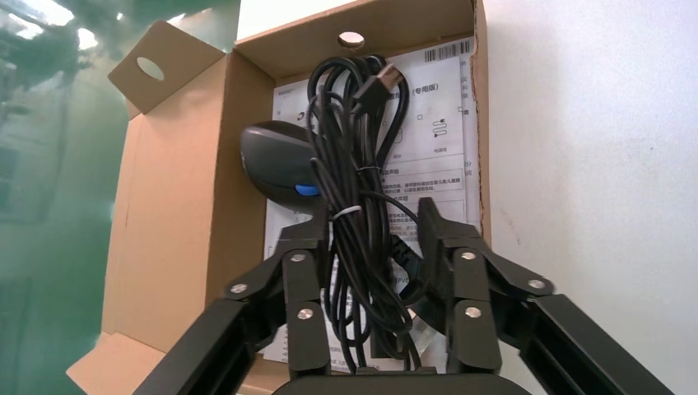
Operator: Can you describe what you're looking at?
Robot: My black gripper is over an open cardboard box holding bundled black cables, a dark computer mouse and printed papers.
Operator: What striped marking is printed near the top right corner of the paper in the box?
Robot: A barcode
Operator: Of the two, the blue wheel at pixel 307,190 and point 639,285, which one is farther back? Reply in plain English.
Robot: Between the blue wheel at pixel 307,190 and point 639,285, the one lying at greater depth is the blue wheel at pixel 307,190.
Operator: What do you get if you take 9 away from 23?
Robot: 14
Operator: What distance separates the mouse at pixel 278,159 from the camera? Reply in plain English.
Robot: By my estimate, the mouse at pixel 278,159 is 245 mm from the camera.
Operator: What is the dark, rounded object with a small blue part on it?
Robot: A computer mouse
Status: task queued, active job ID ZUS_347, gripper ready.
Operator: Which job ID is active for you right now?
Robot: ZUS_347
